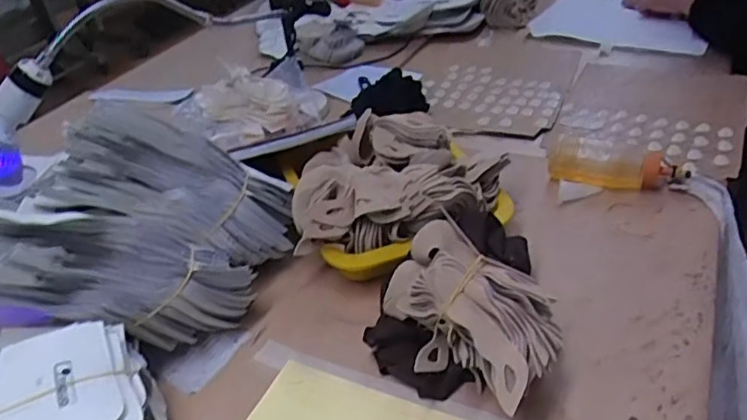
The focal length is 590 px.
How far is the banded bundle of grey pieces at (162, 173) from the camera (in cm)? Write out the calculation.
Endpoints: (47, 174), (294, 247)
Real size ≈ 23.8 cm
Size in pixels = sqrt((294 - 47)^2 + (247 - 174)^2) = 258 px
Distance from the camera = focal length * real size / size in pixels = 590 * 23.8 / 258 = 54.4 cm
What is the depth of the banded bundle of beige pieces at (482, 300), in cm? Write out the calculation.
Endpoints: (398, 266), (541, 376)
Real size ≈ 13.9 cm
Size in pixels = sqrt((541 - 398)^2 + (376 - 266)^2) = 180 px
Distance from the camera = focal length * real size / size in pixels = 590 * 13.9 / 180 = 45.6 cm
